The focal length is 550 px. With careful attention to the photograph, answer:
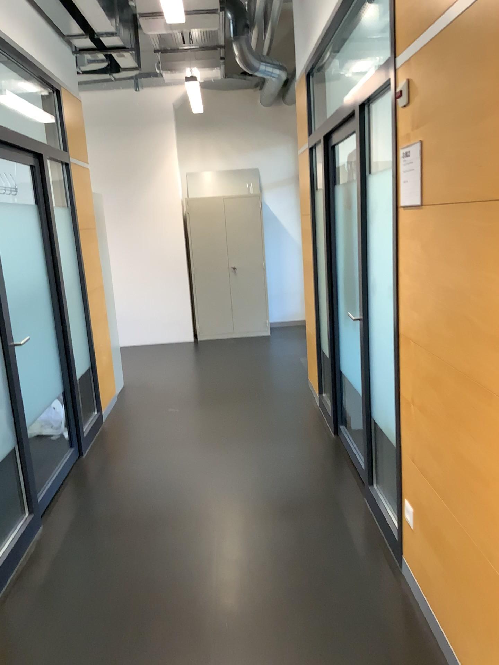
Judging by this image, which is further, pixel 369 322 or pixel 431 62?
pixel 369 322

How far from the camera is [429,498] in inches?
79.8

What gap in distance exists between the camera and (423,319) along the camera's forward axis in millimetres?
1949

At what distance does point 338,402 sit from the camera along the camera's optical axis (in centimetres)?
391

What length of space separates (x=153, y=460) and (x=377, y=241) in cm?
210

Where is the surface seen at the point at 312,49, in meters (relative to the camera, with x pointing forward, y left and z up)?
(4.26, -0.49, 2.12)

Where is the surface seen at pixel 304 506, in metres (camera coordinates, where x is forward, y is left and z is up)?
(3.01, -0.30, -0.99)

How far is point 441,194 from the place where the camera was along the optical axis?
5.56ft

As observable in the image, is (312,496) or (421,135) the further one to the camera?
(312,496)

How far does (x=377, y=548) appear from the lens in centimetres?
261

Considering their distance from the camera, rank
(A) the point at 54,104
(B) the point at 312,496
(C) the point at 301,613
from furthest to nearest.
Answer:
(A) the point at 54,104, (B) the point at 312,496, (C) the point at 301,613

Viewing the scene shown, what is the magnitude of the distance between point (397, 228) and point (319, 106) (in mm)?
2802

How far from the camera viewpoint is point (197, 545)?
107 inches

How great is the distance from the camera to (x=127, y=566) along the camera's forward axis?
102 inches

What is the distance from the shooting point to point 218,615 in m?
2.23

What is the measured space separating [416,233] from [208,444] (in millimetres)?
2446

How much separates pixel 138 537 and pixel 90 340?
1.90 metres

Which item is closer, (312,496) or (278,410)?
(312,496)

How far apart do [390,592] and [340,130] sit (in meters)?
2.28

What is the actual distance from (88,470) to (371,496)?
1.84m

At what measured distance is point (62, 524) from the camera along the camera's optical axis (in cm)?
299

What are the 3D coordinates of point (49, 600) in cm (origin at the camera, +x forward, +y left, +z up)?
(240, 86, -119)

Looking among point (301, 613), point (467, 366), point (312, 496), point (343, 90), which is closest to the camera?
point (467, 366)
